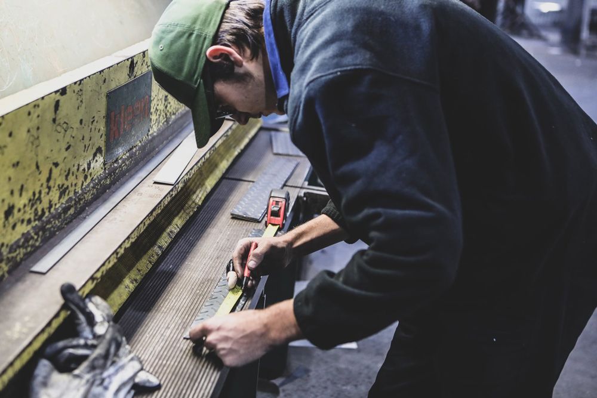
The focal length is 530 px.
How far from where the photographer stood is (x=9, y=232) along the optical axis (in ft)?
3.49

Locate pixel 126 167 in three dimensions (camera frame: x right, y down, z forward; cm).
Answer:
(-51, -9, 158)

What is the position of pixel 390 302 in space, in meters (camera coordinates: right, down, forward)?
(0.15, 0.17, 0.88)

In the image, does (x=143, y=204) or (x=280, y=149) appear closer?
(x=143, y=204)

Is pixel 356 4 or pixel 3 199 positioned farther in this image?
pixel 3 199

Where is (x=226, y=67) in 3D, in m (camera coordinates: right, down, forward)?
(-0.15, -0.27, 1.09)

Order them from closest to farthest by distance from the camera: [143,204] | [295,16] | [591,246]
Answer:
[295,16]
[591,246]
[143,204]

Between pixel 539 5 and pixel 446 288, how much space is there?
34.4 feet

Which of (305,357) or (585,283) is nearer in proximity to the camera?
(585,283)

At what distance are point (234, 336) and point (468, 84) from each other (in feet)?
2.07

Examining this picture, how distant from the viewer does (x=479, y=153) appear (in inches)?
37.9

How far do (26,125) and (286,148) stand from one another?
4.40 ft

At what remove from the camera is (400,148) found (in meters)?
0.81

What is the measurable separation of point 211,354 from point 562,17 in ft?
33.5

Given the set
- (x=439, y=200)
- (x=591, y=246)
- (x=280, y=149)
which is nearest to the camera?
(x=439, y=200)

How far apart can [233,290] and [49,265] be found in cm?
43

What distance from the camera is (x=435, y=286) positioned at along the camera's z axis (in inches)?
33.9

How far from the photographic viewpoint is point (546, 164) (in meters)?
1.00

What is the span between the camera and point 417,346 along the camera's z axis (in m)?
1.28

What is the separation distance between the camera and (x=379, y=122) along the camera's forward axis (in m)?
0.82

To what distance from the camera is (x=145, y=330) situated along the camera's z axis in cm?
122

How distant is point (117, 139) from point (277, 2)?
2.22ft

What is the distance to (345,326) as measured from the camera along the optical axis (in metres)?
0.91
